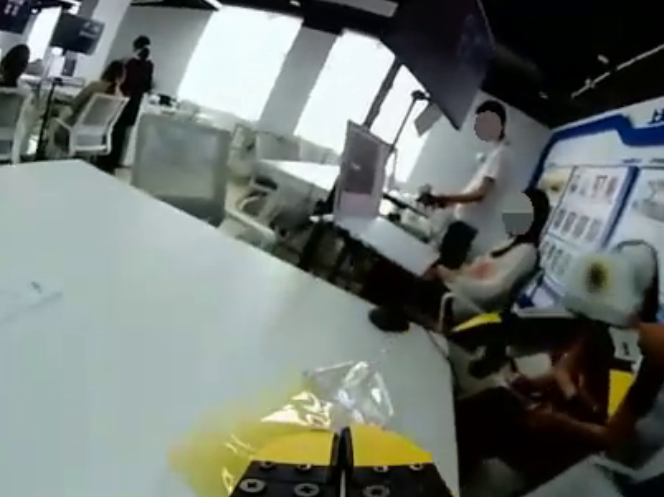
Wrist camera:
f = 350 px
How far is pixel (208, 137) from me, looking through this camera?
About 134.6 cm.
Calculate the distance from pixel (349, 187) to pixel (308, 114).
About 408.2 cm.
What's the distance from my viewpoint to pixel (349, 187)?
About 86.3 cm.
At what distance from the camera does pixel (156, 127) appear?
About 113.8 cm.
